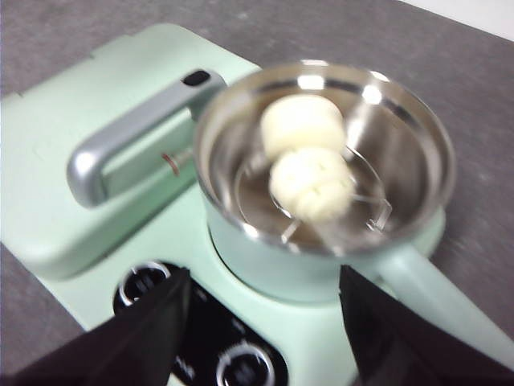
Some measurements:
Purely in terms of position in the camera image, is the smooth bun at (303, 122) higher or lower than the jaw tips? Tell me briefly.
In the camera image, the smooth bun at (303, 122) appears higher than the jaw tips.

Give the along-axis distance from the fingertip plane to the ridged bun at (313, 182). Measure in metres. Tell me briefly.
Around 0.105 metres to go.

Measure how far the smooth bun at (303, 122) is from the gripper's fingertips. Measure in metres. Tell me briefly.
0.151 metres.

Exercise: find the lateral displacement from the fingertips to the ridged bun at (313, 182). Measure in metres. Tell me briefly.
Looks like 0.030 metres to the right.

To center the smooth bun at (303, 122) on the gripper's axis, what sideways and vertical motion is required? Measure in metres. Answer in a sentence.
Move the gripper 0.027 metres to the right and 0.026 metres up.

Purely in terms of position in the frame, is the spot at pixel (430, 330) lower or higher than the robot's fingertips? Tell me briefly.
The spot at pixel (430, 330) is lower in the frame.

